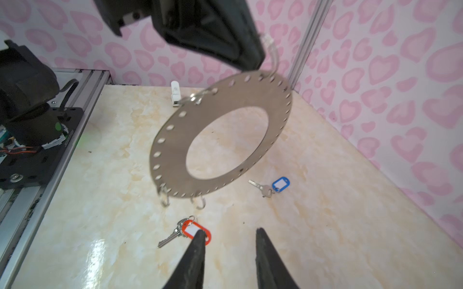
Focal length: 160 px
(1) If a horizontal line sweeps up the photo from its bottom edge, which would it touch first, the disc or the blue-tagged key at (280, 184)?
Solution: the blue-tagged key
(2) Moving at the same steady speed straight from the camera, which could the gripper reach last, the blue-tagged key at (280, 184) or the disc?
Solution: the blue-tagged key
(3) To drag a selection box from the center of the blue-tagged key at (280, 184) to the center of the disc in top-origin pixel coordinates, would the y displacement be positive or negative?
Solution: negative
